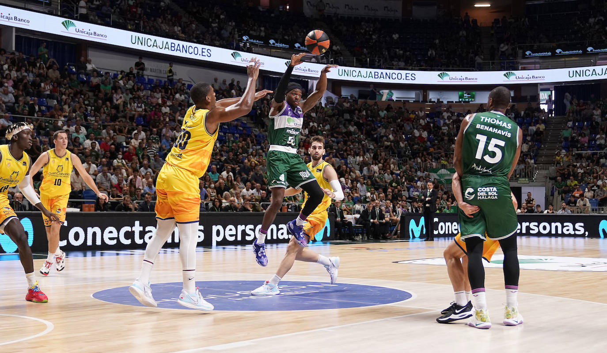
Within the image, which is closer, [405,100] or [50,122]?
[50,122]

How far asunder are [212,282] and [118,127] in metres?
13.1

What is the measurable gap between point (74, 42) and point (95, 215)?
45.8ft

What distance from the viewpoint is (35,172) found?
366 inches

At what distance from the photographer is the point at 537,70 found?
112 feet

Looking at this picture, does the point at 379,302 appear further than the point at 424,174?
No

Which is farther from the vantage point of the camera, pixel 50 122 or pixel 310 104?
pixel 50 122

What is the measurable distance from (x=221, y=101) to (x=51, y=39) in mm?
20765

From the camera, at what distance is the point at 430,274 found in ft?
30.5

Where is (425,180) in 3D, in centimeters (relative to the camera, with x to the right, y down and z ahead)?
(548, 16, 2786)

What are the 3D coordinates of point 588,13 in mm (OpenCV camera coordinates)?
(16697, -9571, 36344)

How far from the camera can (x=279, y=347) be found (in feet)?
13.6

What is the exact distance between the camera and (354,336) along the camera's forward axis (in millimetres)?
4559

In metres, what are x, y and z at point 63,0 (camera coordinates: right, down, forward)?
(-8.93, -6.54, 23.08)

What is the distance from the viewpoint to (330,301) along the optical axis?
6.39 m

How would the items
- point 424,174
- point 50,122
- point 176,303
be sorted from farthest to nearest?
point 424,174
point 50,122
point 176,303

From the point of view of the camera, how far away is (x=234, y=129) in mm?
24500

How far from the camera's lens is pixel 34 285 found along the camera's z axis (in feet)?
20.7

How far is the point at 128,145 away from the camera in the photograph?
19.1m

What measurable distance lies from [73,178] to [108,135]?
3513 mm

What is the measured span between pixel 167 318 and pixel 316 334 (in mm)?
1492

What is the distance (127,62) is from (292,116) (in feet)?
69.5

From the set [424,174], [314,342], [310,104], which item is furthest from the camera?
[424,174]
